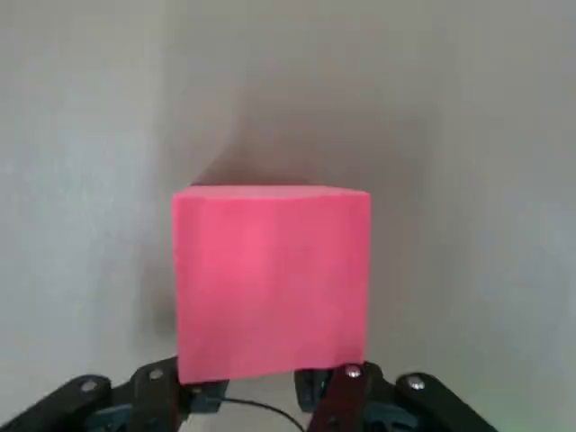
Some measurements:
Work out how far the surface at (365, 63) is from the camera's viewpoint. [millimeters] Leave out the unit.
165
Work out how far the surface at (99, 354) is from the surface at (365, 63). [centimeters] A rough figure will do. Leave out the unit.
18
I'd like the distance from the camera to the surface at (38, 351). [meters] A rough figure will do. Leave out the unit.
0.15
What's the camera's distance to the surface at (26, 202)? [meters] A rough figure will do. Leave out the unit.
0.14
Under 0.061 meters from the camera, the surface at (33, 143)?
Nope
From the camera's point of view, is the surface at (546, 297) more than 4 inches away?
Yep
